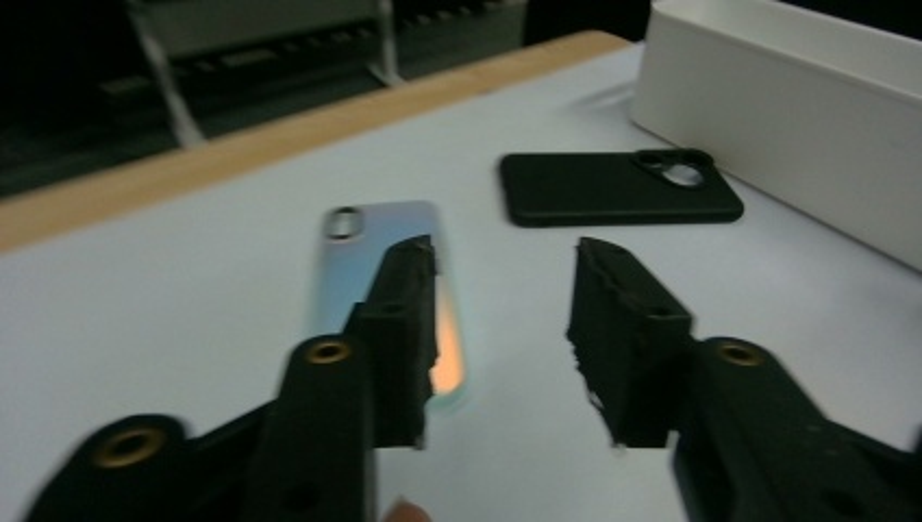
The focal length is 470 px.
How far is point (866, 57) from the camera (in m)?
0.332
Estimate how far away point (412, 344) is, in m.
0.079
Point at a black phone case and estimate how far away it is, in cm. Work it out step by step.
Pixel: (642, 188)
Opposite edges: (505, 189), (727, 185)
Size in pixels = √((727 - 505)² + (189 - 185)²) = 222 px
Real size ≈ 15.9 cm
Depth = focal length × real size / size in pixels = 470 × 15.9 / 222 = 33.7 cm
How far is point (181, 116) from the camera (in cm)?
147.8
